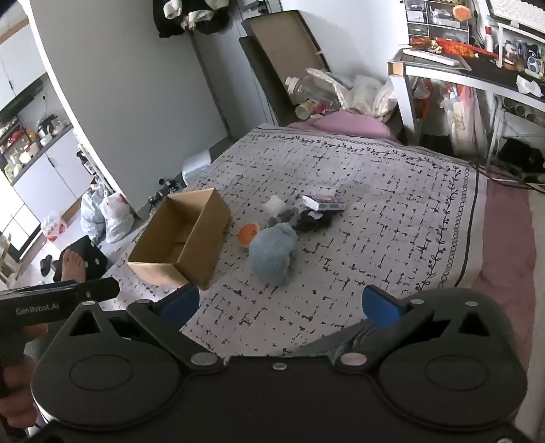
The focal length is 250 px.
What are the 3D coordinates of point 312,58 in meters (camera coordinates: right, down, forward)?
(0.147, -0.742, 0.955)

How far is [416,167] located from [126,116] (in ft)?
4.775

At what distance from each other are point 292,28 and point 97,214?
1.569 meters

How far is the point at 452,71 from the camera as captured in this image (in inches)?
15.22

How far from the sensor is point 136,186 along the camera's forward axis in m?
1.391

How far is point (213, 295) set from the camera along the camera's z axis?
0.439m

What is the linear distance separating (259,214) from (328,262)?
210mm

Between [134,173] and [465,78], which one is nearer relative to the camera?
[465,78]

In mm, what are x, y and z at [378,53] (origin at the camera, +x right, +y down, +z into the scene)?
(399, -689, 801)

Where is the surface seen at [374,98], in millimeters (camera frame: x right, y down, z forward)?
(318, -422, 734)

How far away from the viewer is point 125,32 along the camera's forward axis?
913mm

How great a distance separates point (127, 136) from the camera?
4.048 feet

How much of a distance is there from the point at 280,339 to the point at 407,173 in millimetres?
431

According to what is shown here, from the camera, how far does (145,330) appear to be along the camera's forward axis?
0.210 feet

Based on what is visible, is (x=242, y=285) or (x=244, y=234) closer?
(x=242, y=285)

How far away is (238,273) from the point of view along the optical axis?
449mm

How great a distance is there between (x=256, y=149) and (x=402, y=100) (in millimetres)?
454

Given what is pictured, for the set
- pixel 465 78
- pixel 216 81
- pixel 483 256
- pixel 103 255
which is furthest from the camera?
pixel 216 81

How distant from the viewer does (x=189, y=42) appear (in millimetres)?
1276

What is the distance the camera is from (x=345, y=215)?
0.474 metres

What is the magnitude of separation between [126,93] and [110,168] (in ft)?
1.460

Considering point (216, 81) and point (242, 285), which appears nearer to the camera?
point (242, 285)

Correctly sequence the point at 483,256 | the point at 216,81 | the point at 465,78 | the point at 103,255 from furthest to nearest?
the point at 216,81
the point at 103,255
the point at 465,78
the point at 483,256
